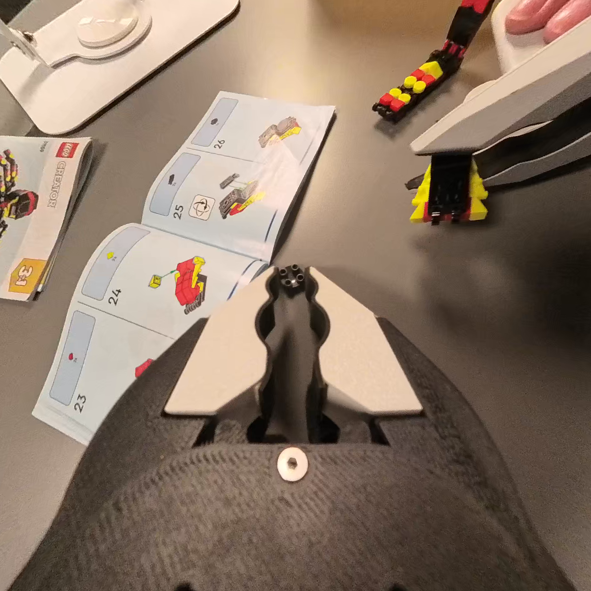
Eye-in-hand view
Kindly provide the distance between point [201, 252] and point [382, 327]. Report lengths in cm.
Straight-line distance, point [201, 252] to point [382, 327]: 12 centimetres.

Can you tell me which is farther away, point [56, 440] or point [590, 146]?
For point [56, 440] versus point [590, 146], the deeper object is point [56, 440].

Which is closer: point [201, 252], point [215, 130]?
Between point [201, 252] and point [215, 130], the one more in the foreground is point [201, 252].

Give me the depth of point [382, 327]. Report lengths in cm.
Point [382, 327] sits 9 centimetres from the camera.

So how far away from us is point [181, 267] in this picture in cm?
Measured from the camera, point [181, 267] is 15 centimetres away.

how far is point [215, 130] from point [181, 267] in real life
Report lengths in cm.
Measured in 3D, the distance from point [181, 267] to point [215, 130] is 12 centimetres.

